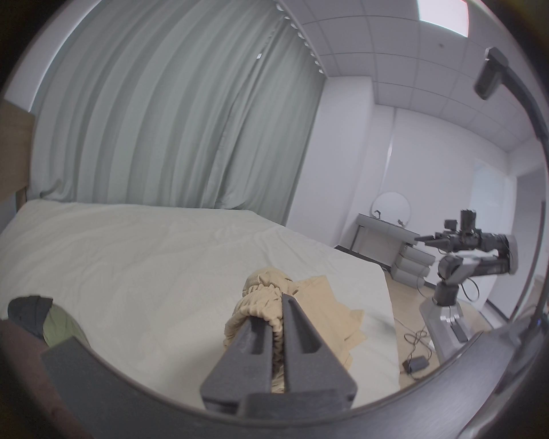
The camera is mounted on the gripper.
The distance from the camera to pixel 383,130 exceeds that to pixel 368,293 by 144 centimetres.
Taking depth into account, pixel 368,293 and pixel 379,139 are 268 centimetres apart.
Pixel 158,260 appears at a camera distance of 39 centimetres.
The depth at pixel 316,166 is 206 centimetres.
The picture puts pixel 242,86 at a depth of 103 centimetres.
